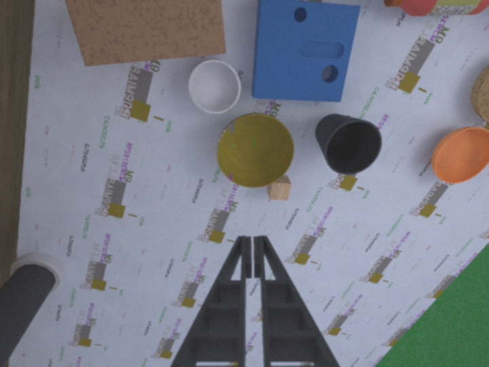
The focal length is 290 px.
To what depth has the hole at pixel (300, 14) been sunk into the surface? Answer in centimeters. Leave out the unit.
1.7
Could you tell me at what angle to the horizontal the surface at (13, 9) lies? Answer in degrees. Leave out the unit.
90
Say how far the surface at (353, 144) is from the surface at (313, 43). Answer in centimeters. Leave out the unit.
16.4
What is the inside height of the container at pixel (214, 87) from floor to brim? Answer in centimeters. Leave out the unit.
2.5
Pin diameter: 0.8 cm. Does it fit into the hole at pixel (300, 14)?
yes
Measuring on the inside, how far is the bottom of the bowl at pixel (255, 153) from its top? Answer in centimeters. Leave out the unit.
4.7
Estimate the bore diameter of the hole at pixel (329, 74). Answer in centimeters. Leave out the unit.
2.4
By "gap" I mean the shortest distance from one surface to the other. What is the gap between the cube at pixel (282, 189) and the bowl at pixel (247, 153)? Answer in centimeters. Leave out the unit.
1.1
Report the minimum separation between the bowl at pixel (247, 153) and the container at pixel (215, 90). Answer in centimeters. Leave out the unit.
1.5
